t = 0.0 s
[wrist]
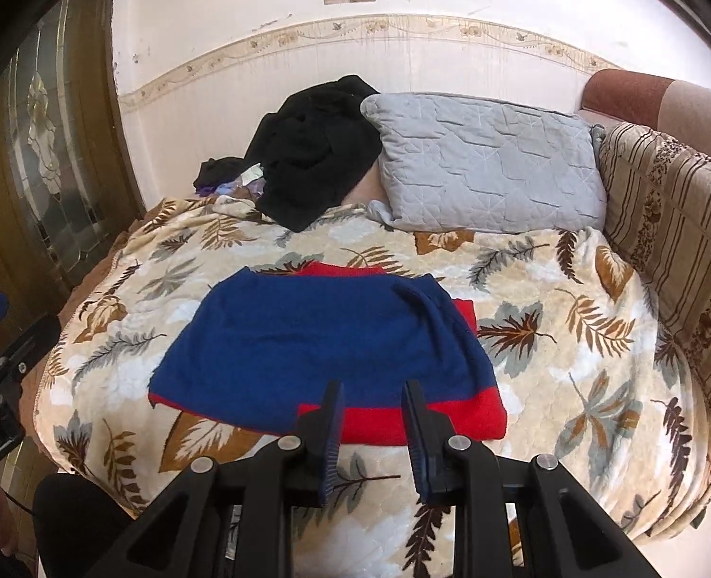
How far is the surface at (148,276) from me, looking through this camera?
From the viewpoint of this photo, the surface at (148,276) is 54.2cm away.
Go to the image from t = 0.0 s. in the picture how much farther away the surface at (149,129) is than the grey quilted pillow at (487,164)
Relative to the camera, the surface at (149,129) is deeper than the grey quilted pillow at (487,164) by 40.5cm.
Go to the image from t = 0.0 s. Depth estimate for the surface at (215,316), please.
The depth of the surface at (215,316) is 37.3cm.
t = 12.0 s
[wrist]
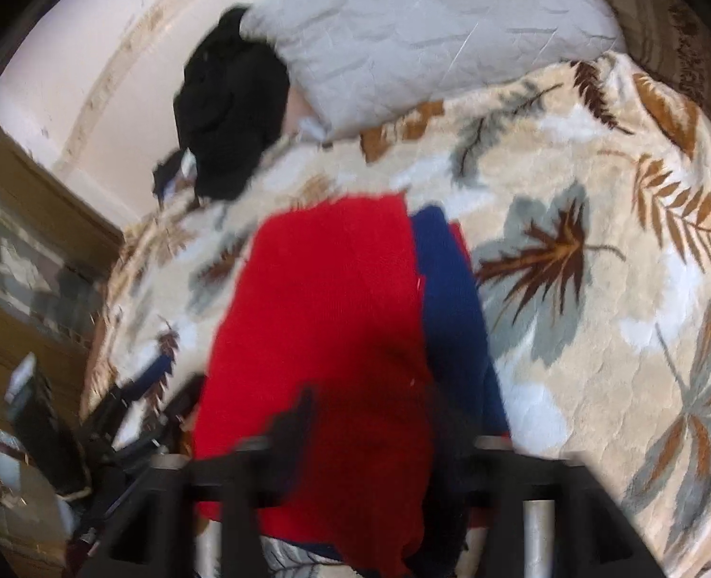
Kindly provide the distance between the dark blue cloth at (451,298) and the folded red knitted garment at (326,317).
The direct distance between the dark blue cloth at (451,298) and the folded red knitted garment at (326,317) works out to 7.3cm.
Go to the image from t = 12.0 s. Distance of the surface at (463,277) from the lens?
From the lens, the surface at (463,277) is about 16.4cm away.
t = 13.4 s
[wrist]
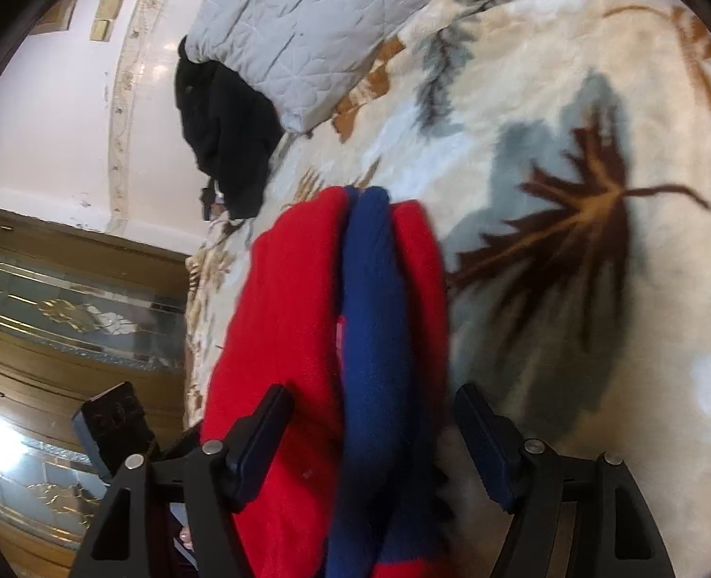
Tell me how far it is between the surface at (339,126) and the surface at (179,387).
The straight-line distance between the surface at (339,126) and the surface at (179,387) is 125.6cm.
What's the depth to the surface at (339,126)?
The distance between the lens and the surface at (339,126) is 27.4cm.
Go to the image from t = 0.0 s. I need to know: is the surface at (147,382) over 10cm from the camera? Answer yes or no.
yes
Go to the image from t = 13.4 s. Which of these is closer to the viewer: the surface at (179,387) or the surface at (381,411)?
Checking the surface at (179,387) against the surface at (381,411), the one with less depth is the surface at (381,411).
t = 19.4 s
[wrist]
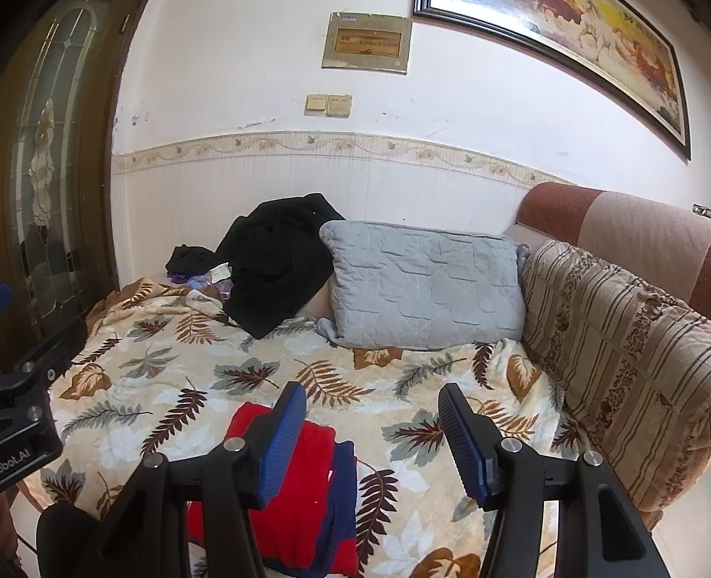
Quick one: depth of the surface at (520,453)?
From where the picture was taken, the surface at (520,453) is about 6.6cm away.
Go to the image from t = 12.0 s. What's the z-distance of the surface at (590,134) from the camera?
The z-distance from the camera to the surface at (590,134) is 18.8cm.
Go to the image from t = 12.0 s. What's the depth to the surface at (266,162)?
The distance from the camera to the surface at (266,162) comes out to 48.6cm.
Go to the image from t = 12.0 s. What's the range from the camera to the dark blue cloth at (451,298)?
Looking through the camera, the dark blue cloth at (451,298) is about 15.9cm away.
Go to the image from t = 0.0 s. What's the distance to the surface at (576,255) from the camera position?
The camera sees the surface at (576,255) at a depth of 46.6cm.
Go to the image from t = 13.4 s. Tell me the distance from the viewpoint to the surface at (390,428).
The distance from the camera to the surface at (390,428) comes out to 9.5cm.
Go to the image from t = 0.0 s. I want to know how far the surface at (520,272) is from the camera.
The camera sees the surface at (520,272) at a depth of 45.5cm.
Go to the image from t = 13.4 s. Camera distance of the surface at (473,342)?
In camera coordinates, the surface at (473,342) has a depth of 11.2cm.
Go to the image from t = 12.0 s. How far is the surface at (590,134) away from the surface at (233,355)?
Going straight from the surface at (590,134) to the surface at (233,355) covers 36.8cm.
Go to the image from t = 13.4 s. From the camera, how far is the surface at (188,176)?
The depth of the surface at (188,176) is 94.8cm.
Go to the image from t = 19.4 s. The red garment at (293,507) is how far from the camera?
In camera coordinates, the red garment at (293,507) has a depth of 27.0cm.
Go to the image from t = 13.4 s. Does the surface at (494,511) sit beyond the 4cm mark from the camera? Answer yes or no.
yes
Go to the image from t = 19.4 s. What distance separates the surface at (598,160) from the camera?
The surface at (598,160) is at a depth of 92.2cm.
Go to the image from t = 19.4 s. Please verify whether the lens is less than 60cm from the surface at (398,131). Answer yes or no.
no
